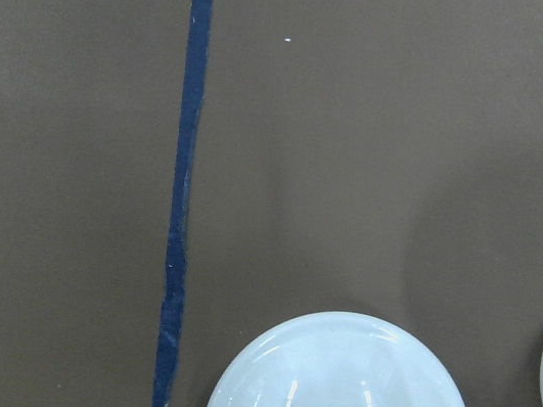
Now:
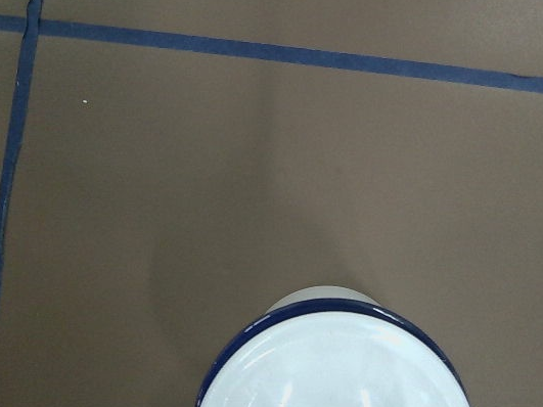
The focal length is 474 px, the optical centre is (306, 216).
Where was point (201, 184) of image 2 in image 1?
[454, 140]
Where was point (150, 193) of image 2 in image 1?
[386, 156]
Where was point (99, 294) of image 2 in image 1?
[325, 298]
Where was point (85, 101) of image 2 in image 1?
[287, 39]
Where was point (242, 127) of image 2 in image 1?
[502, 62]
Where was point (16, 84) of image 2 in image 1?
[190, 21]
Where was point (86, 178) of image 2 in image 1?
[295, 141]
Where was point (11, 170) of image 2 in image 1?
[189, 135]
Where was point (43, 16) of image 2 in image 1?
out of view
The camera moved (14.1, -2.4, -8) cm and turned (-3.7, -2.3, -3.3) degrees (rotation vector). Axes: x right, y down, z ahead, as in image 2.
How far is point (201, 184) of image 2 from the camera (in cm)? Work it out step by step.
Same point in image 1: (454, 140)
Lens distortion: small
With the camera's turn undone = (454, 140) rotated by (3.7, 2.3, 3.3) degrees = (482, 116)
Parallax in x = 482 - 201 = 281 px
Pixels from centre = 482 - 306 = 176 px
Depth = (focal length * move right - pixels from centre * move ahead) / parallax = (474 * 14.1 - 176 * (-8)) / 281 = (6683.4 - (-1408)) / 281 = 8091.4 / 281 = 28.8 cm
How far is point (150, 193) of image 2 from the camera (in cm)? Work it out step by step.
Same point in image 1: (386, 156)
Lens distortion: small
With the camera's turn undone = (386, 156) rotated by (3.7, 2.3, 3.3) degrees = (411, 129)
Parallax in x = 411 - 150 = 261 px
Pixels from centre = 411 - 306 = 105 px
Depth = (focal length * move right - pixels from centre * move ahead) / parallax = (474 * 14.1 - 105 * (-8)) / 261 = (6683.4 - (-840)) / 261 = 7523.4 / 261 = 28.8 cm
